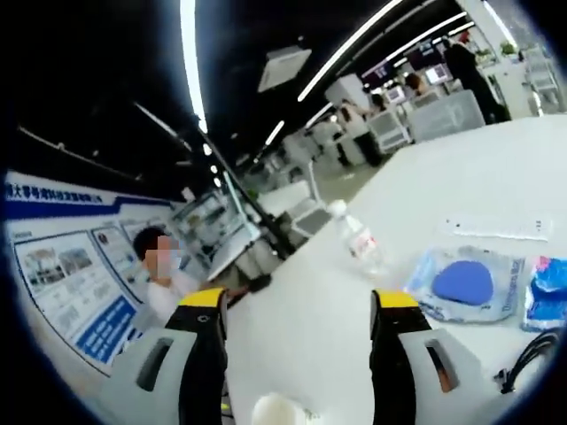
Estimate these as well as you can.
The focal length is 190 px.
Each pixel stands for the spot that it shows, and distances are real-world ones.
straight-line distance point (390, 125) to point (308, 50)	1.95m
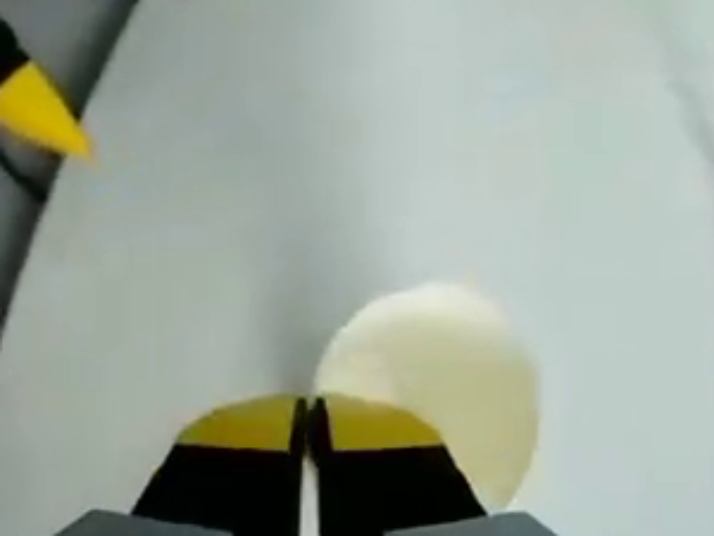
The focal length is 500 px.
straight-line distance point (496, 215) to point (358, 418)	0.17m
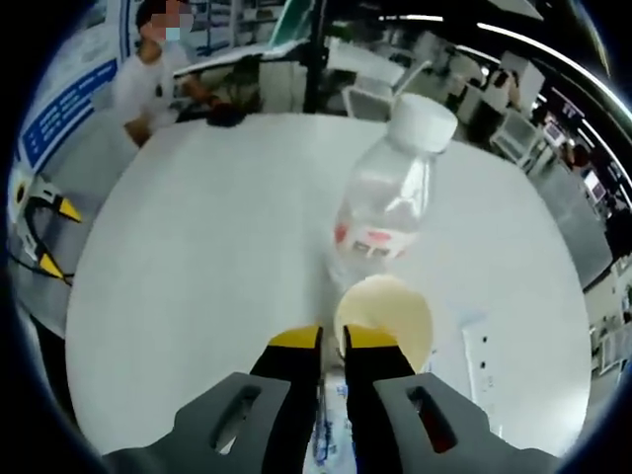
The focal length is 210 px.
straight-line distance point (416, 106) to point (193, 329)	0.24m
